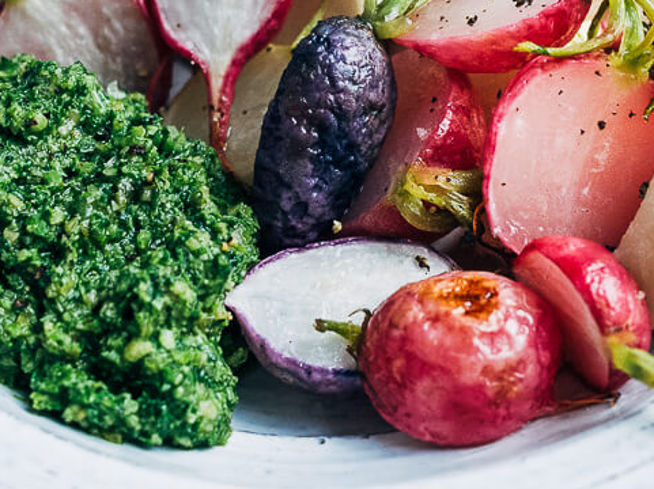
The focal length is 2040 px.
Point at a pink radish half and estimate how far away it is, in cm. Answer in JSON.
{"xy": [573, 150], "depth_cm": 36.5}
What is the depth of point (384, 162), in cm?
38.0
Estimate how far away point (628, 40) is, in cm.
36.4
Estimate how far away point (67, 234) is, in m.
0.356
